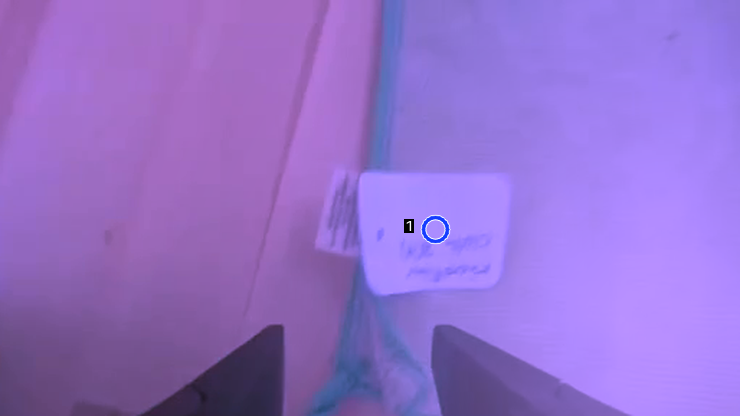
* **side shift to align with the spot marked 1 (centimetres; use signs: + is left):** -2.9
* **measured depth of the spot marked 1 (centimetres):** 15.3
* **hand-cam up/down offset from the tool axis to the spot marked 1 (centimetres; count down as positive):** -1.1
